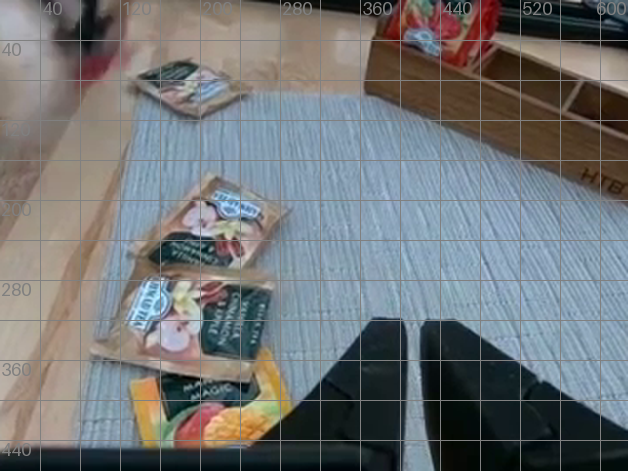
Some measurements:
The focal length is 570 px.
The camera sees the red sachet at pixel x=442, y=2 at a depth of 433 millimeters.
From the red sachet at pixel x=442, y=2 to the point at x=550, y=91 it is 115 millimeters.
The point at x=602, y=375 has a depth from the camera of 288 millimeters.
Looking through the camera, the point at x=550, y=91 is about 449 millimeters away.
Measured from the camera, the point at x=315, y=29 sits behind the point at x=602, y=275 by 216 millimeters.
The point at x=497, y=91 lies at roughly 417 millimeters from the camera.
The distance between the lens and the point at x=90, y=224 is 336 millimeters.
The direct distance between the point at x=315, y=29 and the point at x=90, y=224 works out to 326 millimeters.
